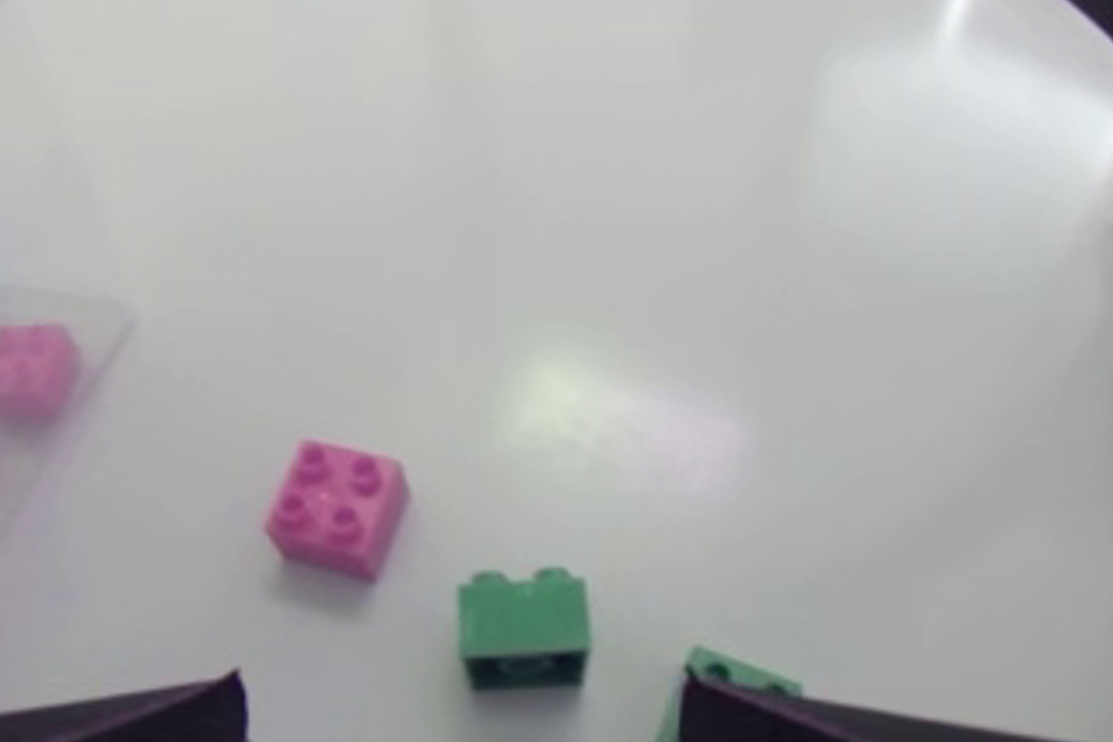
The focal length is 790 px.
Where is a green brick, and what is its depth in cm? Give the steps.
Pixel: (519, 614)
Edges: (459, 632), (584, 625)
Apparent size = sqrt((584 - 459)^2 + (632 - 625)^2) = 125 px
Physical size: about 3.0 cm
Distance from the camera = focal length * physical size / apparent size = 790 * 3.0 / 125 = 19.0 cm
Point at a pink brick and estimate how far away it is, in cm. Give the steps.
Pixel: (334, 516)
Edges: (281, 492), (396, 524)
Apparent size = sqrt((396 - 281)^2 + (524 - 492)^2) = 119 px
Physical size: about 3.4 cm
Distance from the camera = focal length * physical size / apparent size = 790 * 3.4 / 119 = 22.6 cm
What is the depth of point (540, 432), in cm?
25.2
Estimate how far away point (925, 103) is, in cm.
33.8
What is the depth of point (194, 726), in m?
0.089
